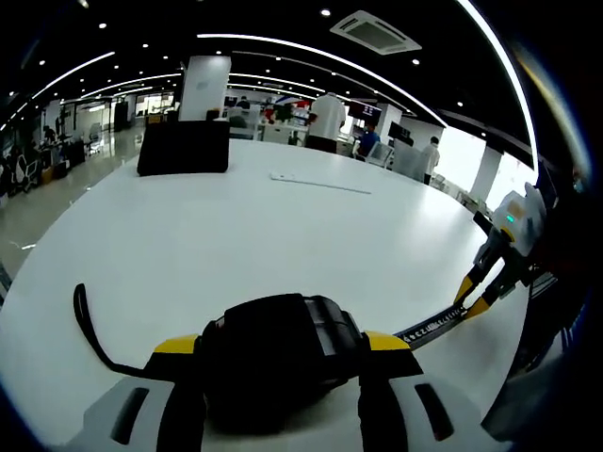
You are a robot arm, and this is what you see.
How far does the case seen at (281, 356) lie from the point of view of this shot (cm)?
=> 6.4 cm
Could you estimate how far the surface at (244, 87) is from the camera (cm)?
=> 526.9 cm
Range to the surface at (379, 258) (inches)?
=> 10.5 in
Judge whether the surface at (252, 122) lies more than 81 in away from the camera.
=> yep
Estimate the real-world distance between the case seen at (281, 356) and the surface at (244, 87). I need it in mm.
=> 7520 mm
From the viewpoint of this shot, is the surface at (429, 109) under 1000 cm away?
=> yep
